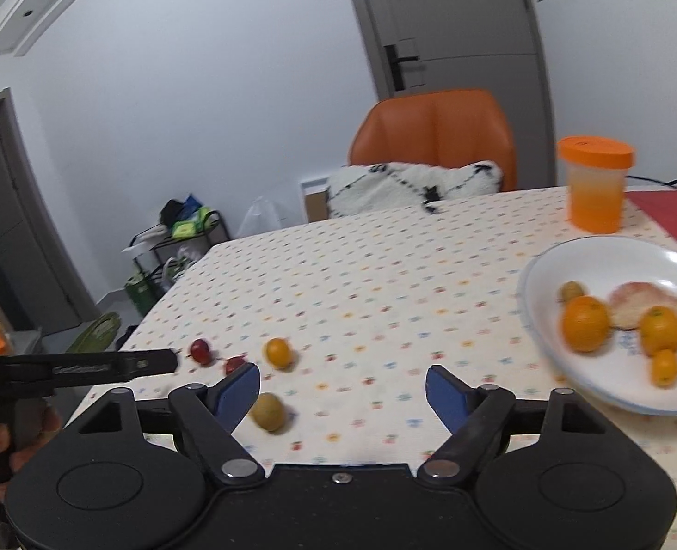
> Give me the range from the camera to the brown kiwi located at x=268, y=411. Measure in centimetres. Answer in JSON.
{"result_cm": 22.5}
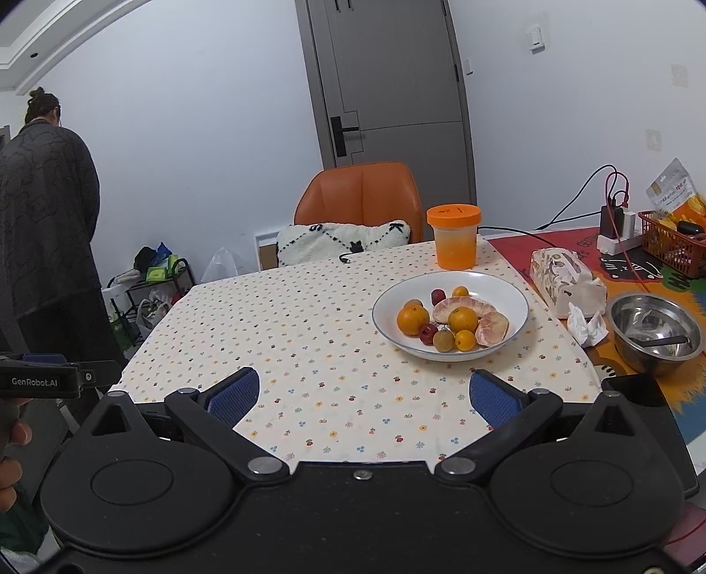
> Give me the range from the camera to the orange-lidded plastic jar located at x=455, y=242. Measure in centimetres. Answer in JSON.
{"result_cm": 57.6}
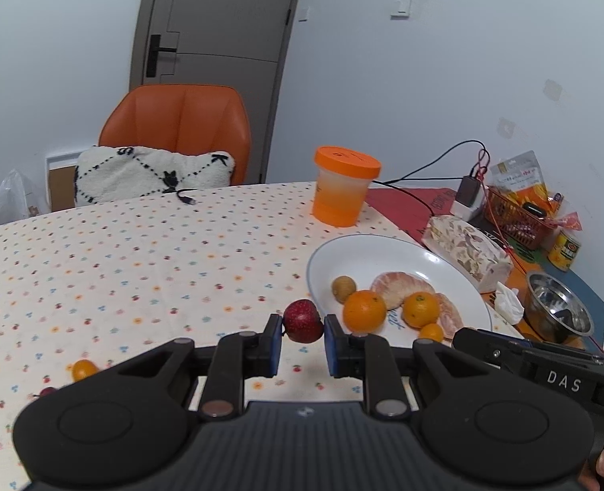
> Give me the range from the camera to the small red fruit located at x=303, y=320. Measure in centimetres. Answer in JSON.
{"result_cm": 14.9}
